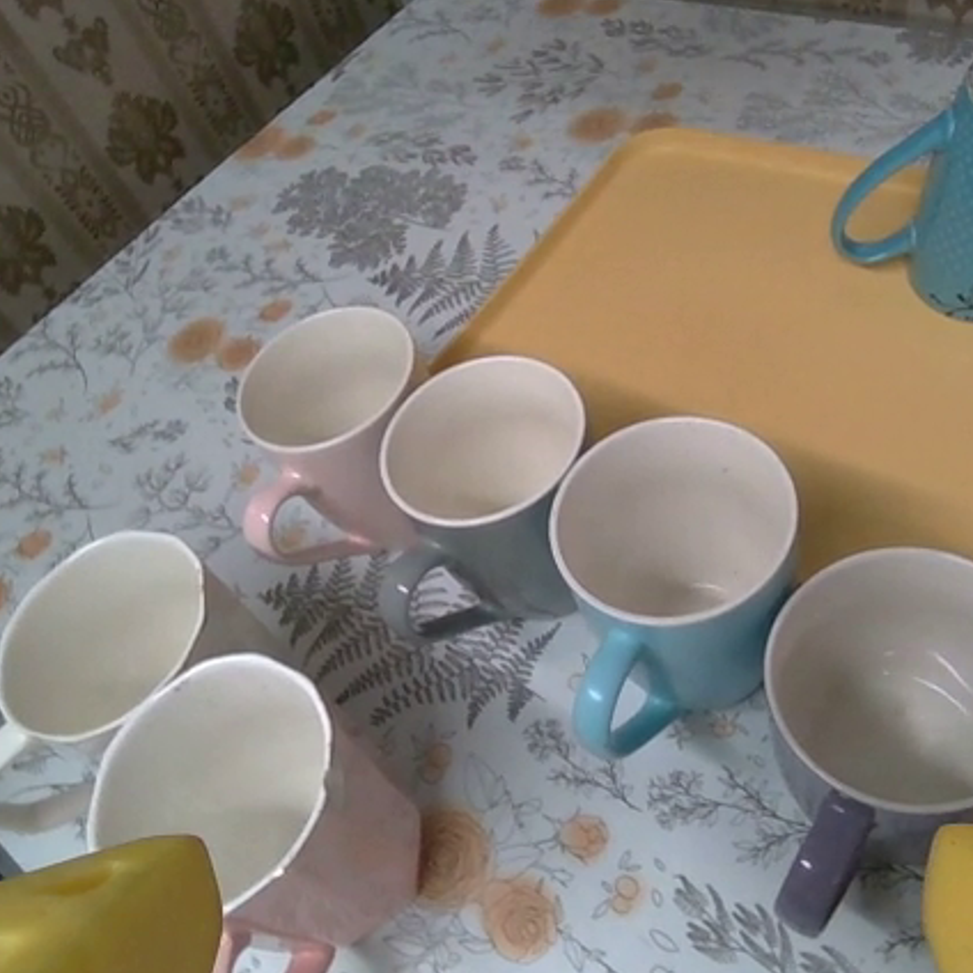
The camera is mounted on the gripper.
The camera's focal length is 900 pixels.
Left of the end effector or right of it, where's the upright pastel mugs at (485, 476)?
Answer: Left.
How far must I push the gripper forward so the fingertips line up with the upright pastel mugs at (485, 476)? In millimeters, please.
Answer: About 291 mm, forward only.
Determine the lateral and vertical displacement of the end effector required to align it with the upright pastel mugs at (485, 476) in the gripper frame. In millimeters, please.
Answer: Move 31 mm left and 70 mm down.
